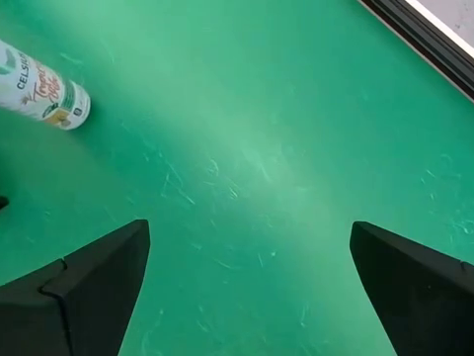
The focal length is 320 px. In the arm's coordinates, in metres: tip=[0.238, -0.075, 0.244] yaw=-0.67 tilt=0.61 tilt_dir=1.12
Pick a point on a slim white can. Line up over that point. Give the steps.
Slim white can: pixel (22, 83)
Spot straight below the gripper: (267, 249)
Gap right in the image ≈ -0.215 m
Gap up in the image ≈ 0.145 m
Image right, in the arm's axes = (cos(yaw), sin(yaw)) = (cos(-0.67), sin(-0.67)) = (0.784, -0.621)
Image up, in the arm's axes = (-sin(yaw), cos(yaw)) = (0.621, 0.784)
Move = gap right × image right + gap up × image up = -0.215 × (0.784, -0.621) + 0.145 × (0.621, 0.784) = (-0.079, 0.247) m
Target = tip + move = (0.238, -0.075) + (-0.079, 0.247) = (0.159, 0.172) m
Distance to move = √((-0.079)² + 0.247²) = 0.259 m
Lined up to begin with (within 0.02 m)? 0.259 ≥ 0.02, so no
